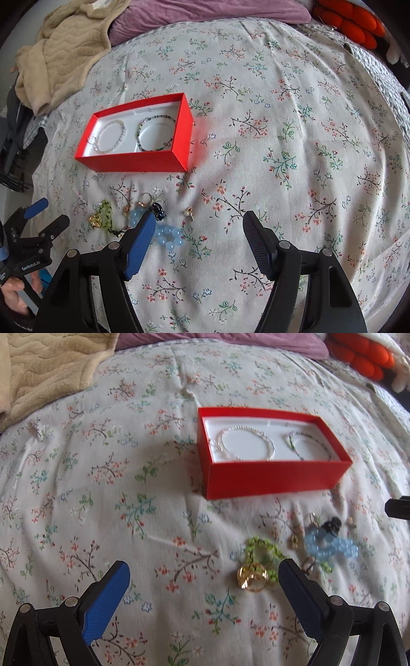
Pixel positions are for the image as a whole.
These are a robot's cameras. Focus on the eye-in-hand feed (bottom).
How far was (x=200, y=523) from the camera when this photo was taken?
0.599ft

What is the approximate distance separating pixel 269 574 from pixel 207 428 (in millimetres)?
171

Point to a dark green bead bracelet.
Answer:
(299, 446)

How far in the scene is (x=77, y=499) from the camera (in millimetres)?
195

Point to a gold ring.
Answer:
[252,578]

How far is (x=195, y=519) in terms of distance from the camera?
0.605 ft

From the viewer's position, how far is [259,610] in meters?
0.15

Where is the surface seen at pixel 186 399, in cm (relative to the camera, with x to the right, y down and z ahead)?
(-3.2, -18.2, 28.4)

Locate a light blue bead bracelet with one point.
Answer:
(330, 544)

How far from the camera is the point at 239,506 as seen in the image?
0.648 ft

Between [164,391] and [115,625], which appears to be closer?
[115,625]

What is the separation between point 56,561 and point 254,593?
218 mm

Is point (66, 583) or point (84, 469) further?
point (84, 469)

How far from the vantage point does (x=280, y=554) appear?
0.576ft

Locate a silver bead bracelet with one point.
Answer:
[245, 443]

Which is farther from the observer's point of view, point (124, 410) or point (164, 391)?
point (164, 391)

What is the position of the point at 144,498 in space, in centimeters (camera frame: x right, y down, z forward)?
(-6.5, -0.8, 19.4)

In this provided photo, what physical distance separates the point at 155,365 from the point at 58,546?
0.38 metres

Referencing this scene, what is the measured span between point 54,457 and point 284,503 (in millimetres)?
367

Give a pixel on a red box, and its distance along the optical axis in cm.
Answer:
[274,479], 18.3 cm

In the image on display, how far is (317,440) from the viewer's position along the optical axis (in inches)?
8.49

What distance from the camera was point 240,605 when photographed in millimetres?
151

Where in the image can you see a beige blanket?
(51, 366)
